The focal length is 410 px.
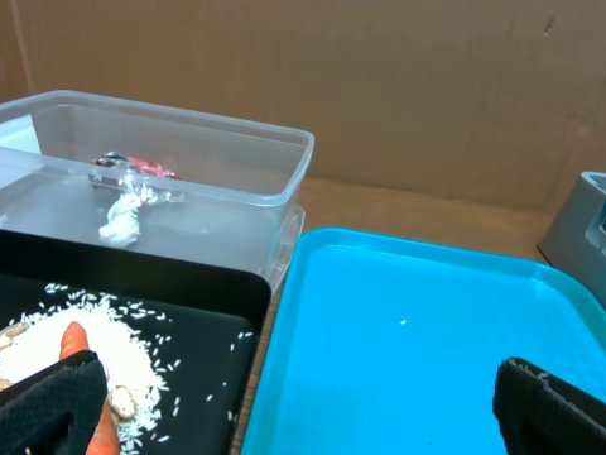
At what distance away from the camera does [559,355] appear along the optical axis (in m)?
0.350

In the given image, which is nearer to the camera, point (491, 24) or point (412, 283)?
point (412, 283)

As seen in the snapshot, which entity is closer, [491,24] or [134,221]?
[134,221]

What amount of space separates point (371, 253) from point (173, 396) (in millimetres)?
254

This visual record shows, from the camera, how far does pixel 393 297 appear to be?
389 mm

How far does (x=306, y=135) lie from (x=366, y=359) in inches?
9.52

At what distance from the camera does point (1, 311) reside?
31.2cm

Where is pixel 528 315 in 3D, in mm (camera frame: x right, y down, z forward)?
(217, 85, 394)

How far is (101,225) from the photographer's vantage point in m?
0.362

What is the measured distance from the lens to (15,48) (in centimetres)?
56.9

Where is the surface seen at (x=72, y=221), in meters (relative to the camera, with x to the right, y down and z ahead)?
(-0.209, -0.005, 0.369)

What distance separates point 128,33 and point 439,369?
555 millimetres

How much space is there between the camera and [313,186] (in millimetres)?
592

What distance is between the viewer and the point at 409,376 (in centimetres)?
31.0

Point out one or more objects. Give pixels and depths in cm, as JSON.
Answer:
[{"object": "black tray", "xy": [200, 315], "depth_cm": 33.6}]

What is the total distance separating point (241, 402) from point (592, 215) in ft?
1.352

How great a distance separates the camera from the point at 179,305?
34.2cm

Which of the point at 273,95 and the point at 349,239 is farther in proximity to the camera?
the point at 273,95
